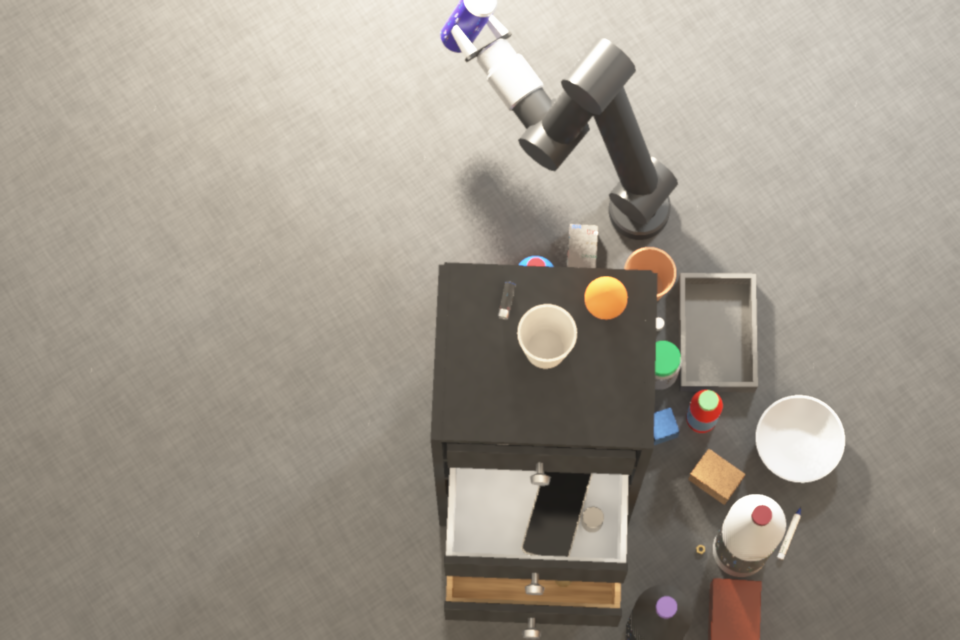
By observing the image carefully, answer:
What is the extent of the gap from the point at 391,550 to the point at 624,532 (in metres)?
0.600

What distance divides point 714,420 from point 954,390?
41.0 centimetres

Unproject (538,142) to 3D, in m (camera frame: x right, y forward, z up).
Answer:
(0.090, 3.644, 0.272)

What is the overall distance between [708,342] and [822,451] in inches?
10.03

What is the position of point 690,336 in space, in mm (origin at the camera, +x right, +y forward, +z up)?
(343, 3870, -27)

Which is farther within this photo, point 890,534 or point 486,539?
point 890,534

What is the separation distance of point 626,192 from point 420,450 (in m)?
0.530

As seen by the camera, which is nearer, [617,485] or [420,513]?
[617,485]

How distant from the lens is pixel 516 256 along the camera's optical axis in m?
3.910

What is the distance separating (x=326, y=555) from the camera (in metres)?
3.781

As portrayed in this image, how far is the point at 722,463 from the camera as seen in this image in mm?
3771

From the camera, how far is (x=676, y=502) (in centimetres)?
380.2

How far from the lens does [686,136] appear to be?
3963 millimetres

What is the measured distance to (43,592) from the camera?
3766 mm

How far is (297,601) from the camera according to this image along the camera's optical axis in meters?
3.762

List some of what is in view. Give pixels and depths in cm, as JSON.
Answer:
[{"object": "bottle", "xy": [704, 411], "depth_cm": 373.0}, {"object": "bowl", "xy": [800, 438], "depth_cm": 382.5}]

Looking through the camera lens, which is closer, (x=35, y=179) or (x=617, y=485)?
(x=617, y=485)

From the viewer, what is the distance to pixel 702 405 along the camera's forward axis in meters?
3.713
